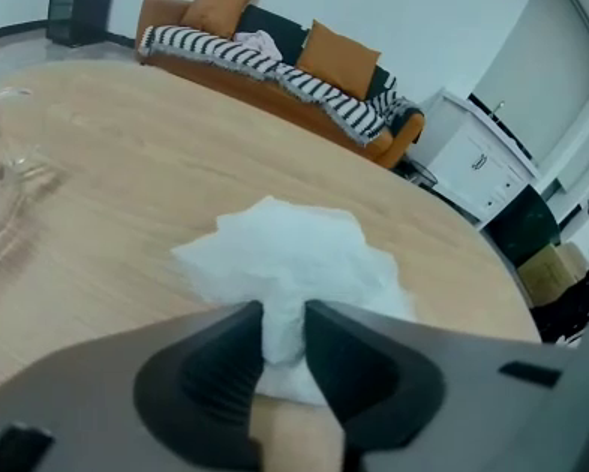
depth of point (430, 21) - 101.3 centimetres
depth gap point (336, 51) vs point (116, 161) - 95.9 centimetres
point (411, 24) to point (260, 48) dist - 110.6 centimetres
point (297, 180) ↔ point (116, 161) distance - 19.0 centimetres
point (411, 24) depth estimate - 105.7 centimetres
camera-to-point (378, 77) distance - 131.8 centimetres
